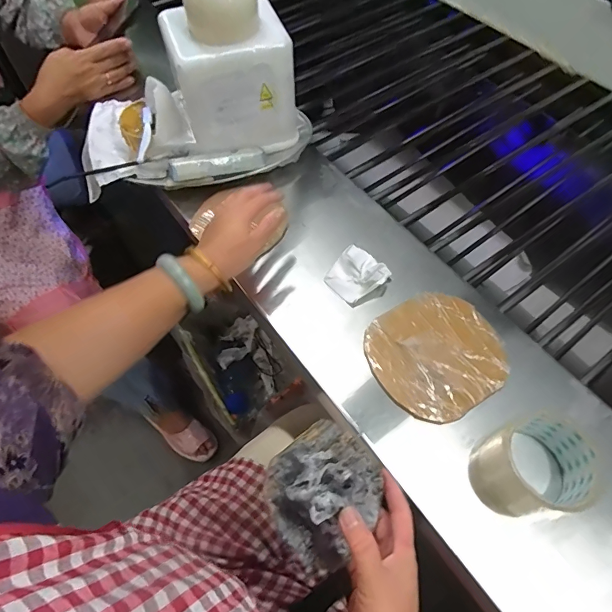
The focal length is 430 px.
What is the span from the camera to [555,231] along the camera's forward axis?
931 millimetres

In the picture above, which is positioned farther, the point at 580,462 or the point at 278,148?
the point at 278,148

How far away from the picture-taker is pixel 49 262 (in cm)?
86.2

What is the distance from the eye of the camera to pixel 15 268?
81.5cm

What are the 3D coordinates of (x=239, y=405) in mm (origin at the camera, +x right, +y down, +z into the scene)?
(-130, 195, 838)

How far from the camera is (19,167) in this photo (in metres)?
0.70

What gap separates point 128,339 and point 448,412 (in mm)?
341

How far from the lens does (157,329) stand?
443mm

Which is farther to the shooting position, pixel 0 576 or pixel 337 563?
pixel 337 563

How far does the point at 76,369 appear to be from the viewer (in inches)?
15.43

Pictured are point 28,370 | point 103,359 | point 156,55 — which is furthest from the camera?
point 156,55

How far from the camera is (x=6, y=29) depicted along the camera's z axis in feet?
2.71

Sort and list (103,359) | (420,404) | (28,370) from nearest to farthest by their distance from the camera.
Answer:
(28,370), (103,359), (420,404)

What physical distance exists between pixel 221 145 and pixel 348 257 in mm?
274

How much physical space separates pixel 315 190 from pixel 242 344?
0.44m

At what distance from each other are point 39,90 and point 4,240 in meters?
0.31

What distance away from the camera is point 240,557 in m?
0.47

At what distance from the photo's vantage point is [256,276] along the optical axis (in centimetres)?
65.6

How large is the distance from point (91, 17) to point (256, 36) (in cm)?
44.1

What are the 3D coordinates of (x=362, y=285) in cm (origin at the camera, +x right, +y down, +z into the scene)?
(7.2, -2.6, 54.1)

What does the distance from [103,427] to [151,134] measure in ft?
2.83

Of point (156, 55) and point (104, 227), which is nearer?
point (156, 55)

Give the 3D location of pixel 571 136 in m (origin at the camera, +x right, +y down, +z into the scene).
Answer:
(0.552, -0.351, 0.887)
